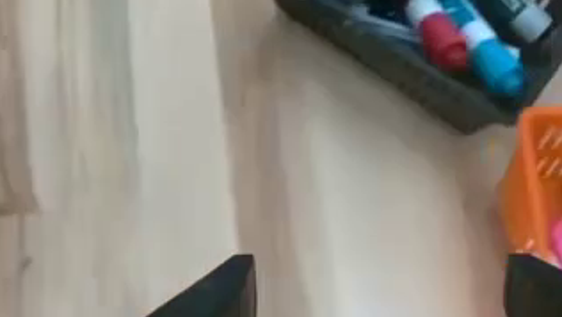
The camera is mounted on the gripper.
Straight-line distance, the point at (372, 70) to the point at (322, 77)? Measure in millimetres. About 27 mm
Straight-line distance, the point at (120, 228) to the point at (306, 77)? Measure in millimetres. About 122 mm
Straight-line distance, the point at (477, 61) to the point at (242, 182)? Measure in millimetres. About 128 mm
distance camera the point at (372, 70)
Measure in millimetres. About 303 mm
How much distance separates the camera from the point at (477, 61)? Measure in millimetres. About 272 mm
